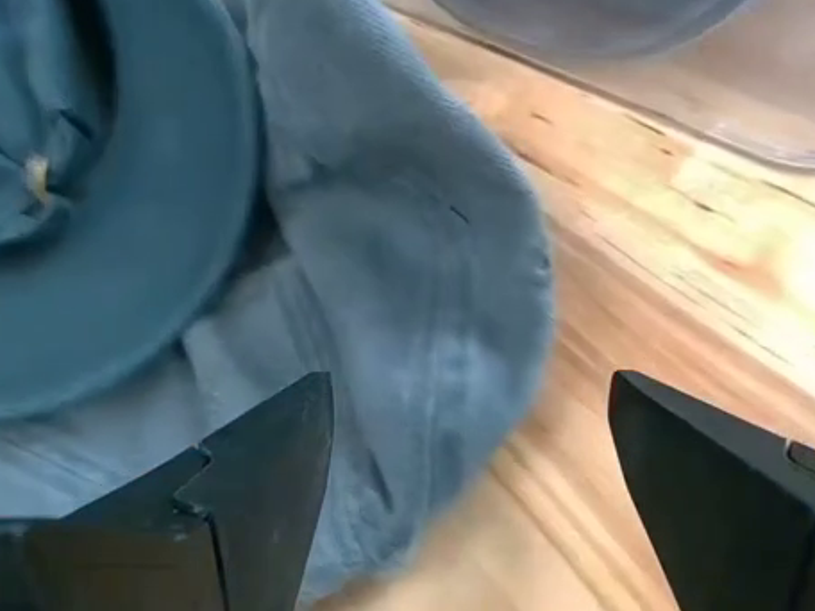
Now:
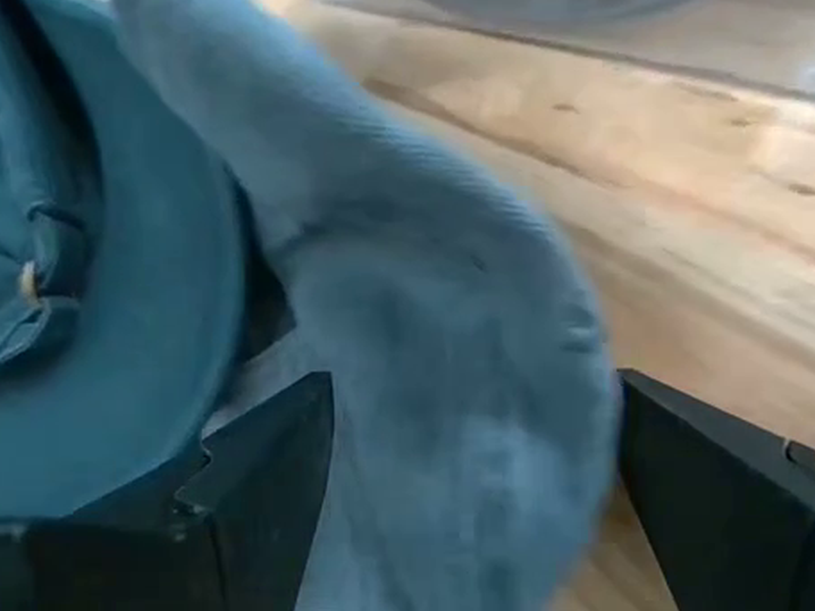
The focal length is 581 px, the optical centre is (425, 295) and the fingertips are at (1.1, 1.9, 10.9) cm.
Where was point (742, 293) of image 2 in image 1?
[649, 272]
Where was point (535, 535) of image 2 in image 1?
[481, 419]
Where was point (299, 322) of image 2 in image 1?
[292, 250]
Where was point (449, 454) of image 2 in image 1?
[419, 356]
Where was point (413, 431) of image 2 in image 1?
[391, 338]
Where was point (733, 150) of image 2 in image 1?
[659, 171]
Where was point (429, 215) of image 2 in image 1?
[432, 176]
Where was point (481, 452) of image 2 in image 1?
[445, 357]
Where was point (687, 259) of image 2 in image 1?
[613, 243]
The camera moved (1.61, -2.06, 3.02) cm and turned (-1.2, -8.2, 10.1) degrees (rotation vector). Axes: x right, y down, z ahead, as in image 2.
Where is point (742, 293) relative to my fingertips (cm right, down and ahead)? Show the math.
Same point in image 1: (649, 272)
Lens distortion: small
Without the rotation = (649, 272) rotated by (1.2, 8.2, -10.1) degrees = (741, 208)
Shift in y = 208 - 293 = -85 px
Pixels from centre = 208 - 295 = -87 px
Depth = (focal length · move down - pixels from centre · move ahead) / shift = (581 · (-2.06) - (-87) · 3.02) / (-85) = (-1196.86 - (-262.74)) / (-85) = -934.12 / (-85) = 11.0 cm
Right of the camera = (x - centre x) · depth / focal length = (742 - 425) · 11.0 / 581 = 6.0 cm
Down from the camera = (y - centre y) · depth / focal length = (293 - 295) · 11.0 / 581 = 0.0 cm
Offset = (right, down, depth) - fingertips = (6.0, 0.0, 11.0) - (1.1, 1.9, 10.9) = (4.9, -1.9, 0.1) cm
Is that point where the fingertips would close? maybe
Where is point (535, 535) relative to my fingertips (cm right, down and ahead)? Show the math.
Same point in image 1: (481, 419)
Lens distortion: small
Without the rotation = (481, 419) rotated by (1.2, 8.2, -10.1) degrees = (586, 390)
Shift in y = 390 - 535 = -145 px
Pixels from centre = 390 - 295 = 95 px
Depth = (focal length · move down - pixels from centre · move ahead) / shift = (581 · (-2.06) - 95 · 3.02) / (-145) = (-1196.86 - 286.9) / (-145) = -1483.76 / (-145) = 10.2 cm
Right of the camera = (x - centre x) · depth / focal length = (535 - 425) · 10.2 / 581 = 1.9 cm
Down from the camera = (y - centre y) · depth / focal length = (535 - 295) · 10.2 / 581 = 4.2 cm
Offset = (right, down, depth) - fingertips = (1.9, 4.2, 10.2) - (1.1, 1.9, 10.9) = (0.8, 2.3, -0.7) cm
Is that point where the fingertips would close? no
